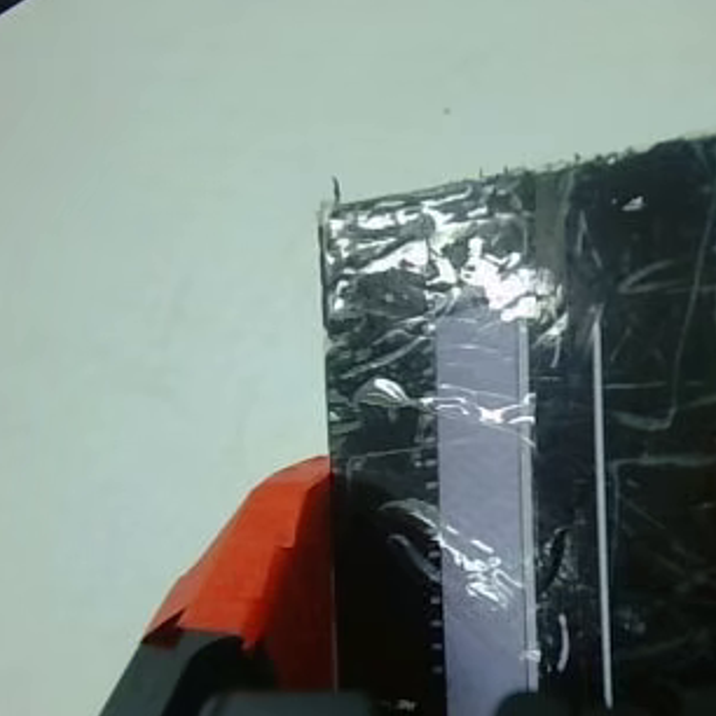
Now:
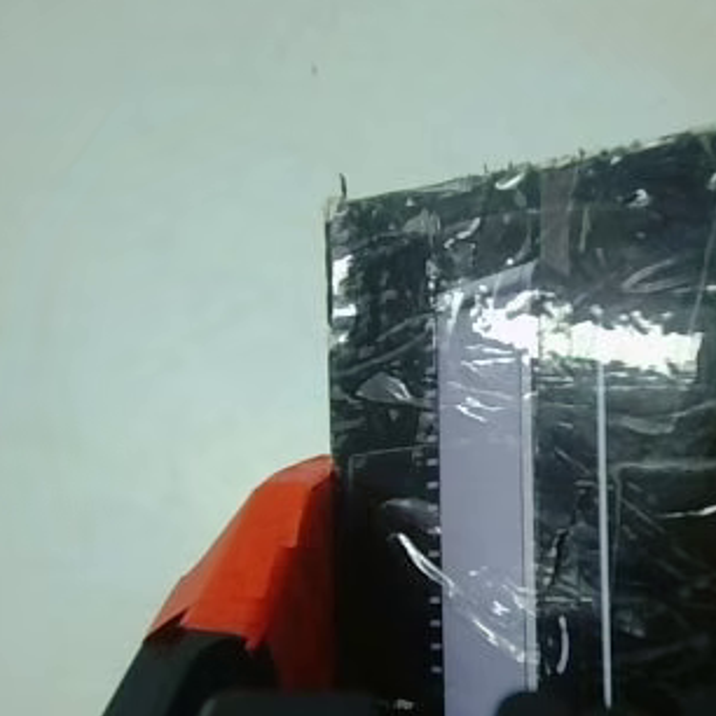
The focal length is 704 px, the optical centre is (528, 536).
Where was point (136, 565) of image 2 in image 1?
[5, 491]
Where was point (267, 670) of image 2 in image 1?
on the gripper
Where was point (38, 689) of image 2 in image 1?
out of view
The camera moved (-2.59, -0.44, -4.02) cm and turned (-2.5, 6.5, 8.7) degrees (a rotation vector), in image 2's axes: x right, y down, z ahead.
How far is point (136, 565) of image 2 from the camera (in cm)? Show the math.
Match in image 1: (5, 491)
Lens distortion: small
With the camera's turn undone = (5, 491) rotated by (2.5, -6.5, -8.7) degrees = (-135, 548)
Disparity in x = -135 − 136 = -271 px
Pixels from centre = -135 − 528 = -663 px
Depth = (focal length × move right − pixels from centre × move ahead) / disparity = (704 × (-2.59) − (-663) × (-4.02)) / (-271) = (-1823.36 − 2665.26) / (-271) = -4488.62 / (-271) = 16.6 cm
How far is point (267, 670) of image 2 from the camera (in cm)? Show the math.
Match in image 1: it moves with the camera, so can't triangulate
Depth ≈ 8.5 cm
